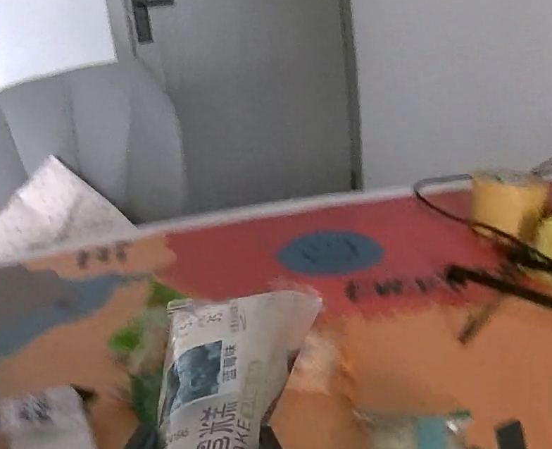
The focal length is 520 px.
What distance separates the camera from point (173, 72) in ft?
6.118

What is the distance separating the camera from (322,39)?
76.05 inches

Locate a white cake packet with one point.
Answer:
[221,402]

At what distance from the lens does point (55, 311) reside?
41.3 centimetres

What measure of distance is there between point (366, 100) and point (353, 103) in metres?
0.098

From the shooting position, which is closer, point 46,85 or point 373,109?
point 46,85

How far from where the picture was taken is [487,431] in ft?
0.845

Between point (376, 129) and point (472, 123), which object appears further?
point (376, 129)

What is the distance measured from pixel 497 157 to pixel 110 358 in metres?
1.071

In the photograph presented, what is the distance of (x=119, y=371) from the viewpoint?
0.332m

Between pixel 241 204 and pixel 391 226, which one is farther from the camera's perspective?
pixel 241 204

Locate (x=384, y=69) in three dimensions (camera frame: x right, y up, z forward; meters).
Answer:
(0.374, 0.531, 1.716)

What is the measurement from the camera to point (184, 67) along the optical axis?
6.133ft

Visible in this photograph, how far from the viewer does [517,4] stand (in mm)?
952

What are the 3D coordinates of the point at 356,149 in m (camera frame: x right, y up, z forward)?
(0.328, 0.309, 2.111)

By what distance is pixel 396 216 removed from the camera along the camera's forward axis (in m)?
0.541

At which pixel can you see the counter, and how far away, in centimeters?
(439, 381), 30.0 centimeters

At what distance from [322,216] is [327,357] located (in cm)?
26.6

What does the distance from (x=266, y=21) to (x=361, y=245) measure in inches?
62.79
